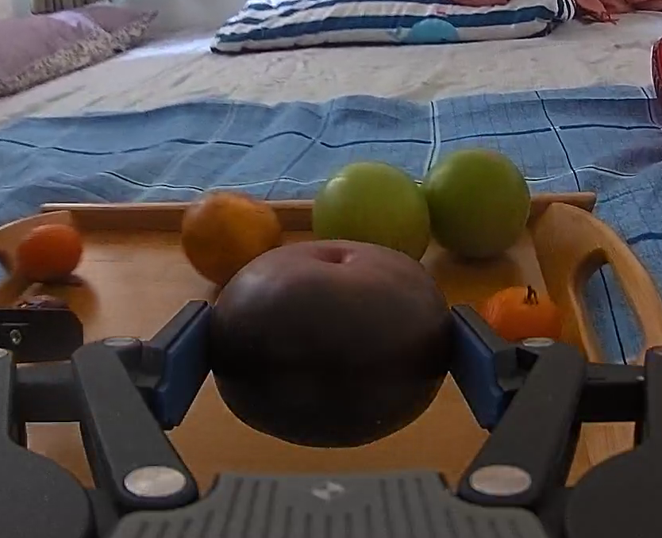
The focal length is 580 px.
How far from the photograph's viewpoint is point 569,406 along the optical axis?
7.6cm

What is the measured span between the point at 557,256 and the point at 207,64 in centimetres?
93.1

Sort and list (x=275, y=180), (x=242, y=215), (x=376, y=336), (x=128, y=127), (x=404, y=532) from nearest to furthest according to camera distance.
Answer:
1. (x=404, y=532)
2. (x=376, y=336)
3. (x=242, y=215)
4. (x=275, y=180)
5. (x=128, y=127)

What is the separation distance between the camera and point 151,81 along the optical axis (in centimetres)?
98.1

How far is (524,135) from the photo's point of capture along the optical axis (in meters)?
0.494

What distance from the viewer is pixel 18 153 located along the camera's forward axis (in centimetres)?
57.7

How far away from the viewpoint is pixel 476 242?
0.300 m

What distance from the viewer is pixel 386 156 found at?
0.481 metres

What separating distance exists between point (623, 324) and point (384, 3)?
95.7 centimetres

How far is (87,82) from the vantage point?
1071 mm

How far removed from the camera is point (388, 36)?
1.025m

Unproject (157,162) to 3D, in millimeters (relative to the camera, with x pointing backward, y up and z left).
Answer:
(-505, 92, 154)

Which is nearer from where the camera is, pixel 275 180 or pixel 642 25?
pixel 275 180

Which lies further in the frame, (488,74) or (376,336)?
(488,74)

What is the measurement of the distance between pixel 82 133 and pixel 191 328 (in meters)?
0.594

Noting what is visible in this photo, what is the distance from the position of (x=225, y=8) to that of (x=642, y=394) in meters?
1.771

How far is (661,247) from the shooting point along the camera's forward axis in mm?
302

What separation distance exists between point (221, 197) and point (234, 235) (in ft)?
0.076

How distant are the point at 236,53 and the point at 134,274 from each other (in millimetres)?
933

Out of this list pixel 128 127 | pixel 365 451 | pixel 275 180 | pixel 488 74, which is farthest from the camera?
pixel 488 74

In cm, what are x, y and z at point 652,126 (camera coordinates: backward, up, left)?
(-46.6, 11.8, -29.1)

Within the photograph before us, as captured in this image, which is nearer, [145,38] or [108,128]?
[108,128]

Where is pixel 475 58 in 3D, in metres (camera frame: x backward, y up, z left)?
(-0.855, 0.320, -0.226)
